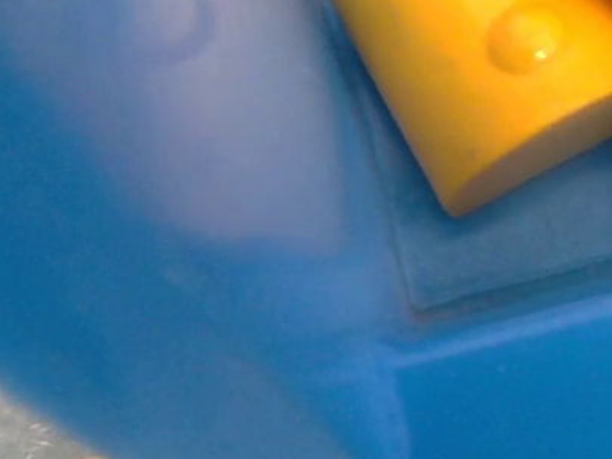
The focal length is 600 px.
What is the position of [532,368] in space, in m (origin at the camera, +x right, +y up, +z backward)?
(0.019, -0.011, -0.048)

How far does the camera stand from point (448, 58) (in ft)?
0.24

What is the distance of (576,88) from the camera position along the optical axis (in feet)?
0.22

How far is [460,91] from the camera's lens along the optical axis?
73 mm

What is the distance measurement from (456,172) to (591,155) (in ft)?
0.09

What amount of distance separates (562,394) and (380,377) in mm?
15

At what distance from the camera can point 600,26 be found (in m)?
0.07

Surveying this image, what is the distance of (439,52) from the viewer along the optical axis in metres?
0.07

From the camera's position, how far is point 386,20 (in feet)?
0.26

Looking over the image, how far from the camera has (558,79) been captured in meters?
0.07

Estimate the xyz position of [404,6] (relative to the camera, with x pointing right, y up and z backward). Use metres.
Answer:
(0.013, 0.028, -0.076)

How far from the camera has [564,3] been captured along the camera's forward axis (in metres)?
0.07

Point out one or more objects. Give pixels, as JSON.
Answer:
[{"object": "bright blue plastic bin", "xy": [100, 233]}]

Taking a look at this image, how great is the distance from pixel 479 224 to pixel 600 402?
47 millimetres
